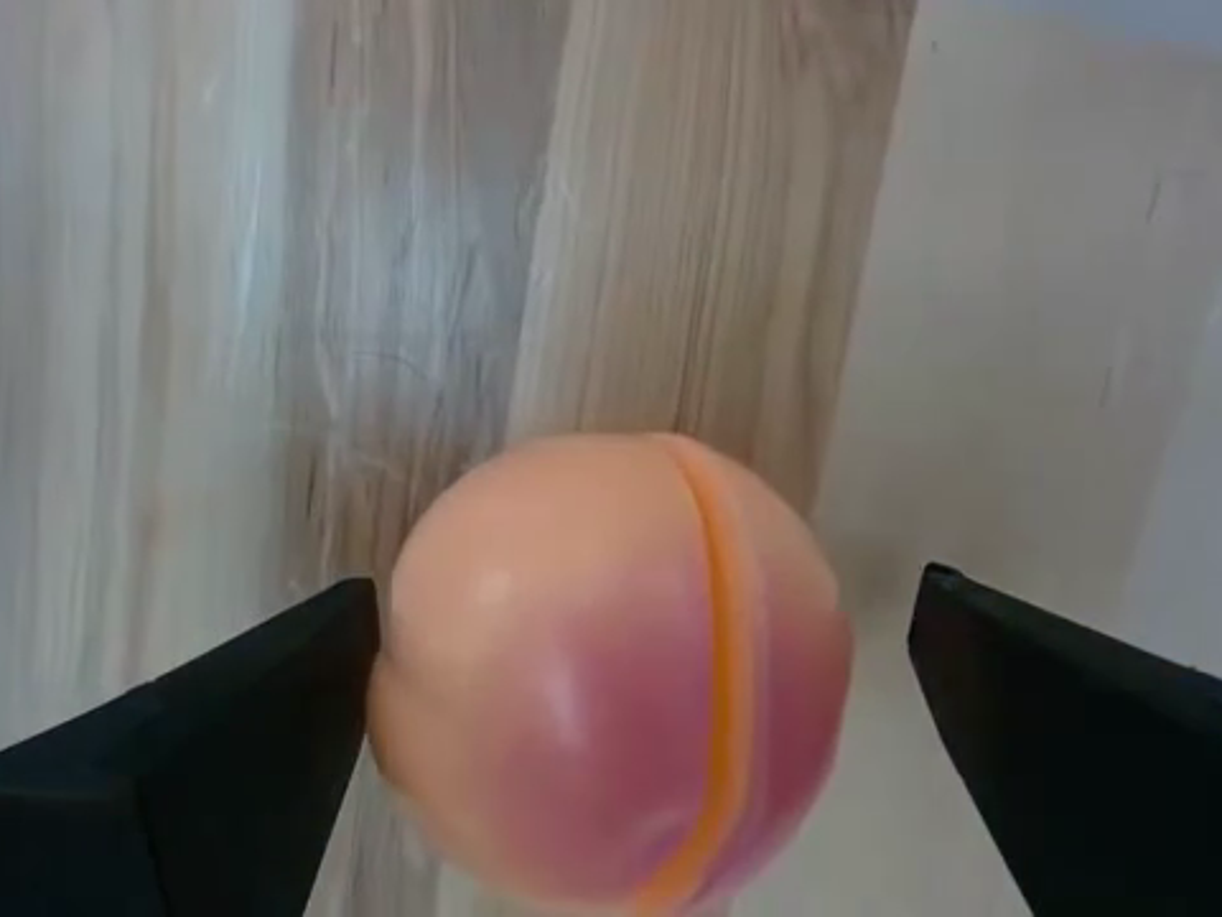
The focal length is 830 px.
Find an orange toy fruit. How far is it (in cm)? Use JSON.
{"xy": [609, 691], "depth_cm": 7.8}
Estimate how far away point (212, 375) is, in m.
0.117
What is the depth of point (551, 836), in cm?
8.0
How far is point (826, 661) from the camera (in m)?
0.085
